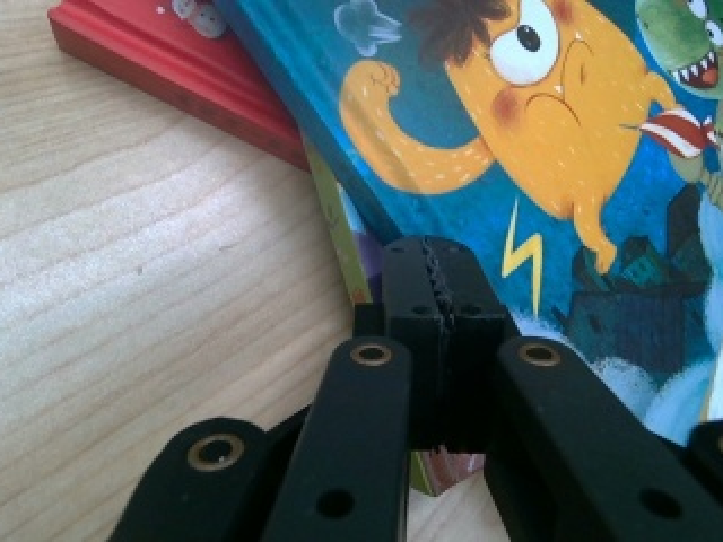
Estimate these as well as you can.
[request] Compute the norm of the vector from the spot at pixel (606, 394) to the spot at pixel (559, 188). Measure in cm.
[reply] 7.7
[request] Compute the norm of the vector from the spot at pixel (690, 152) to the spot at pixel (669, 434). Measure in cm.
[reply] 9.1
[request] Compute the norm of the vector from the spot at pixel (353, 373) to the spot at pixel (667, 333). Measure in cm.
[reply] 10.4
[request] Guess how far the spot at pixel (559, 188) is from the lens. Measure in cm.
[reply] 12.7
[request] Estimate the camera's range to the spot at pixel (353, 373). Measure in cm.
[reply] 6.9
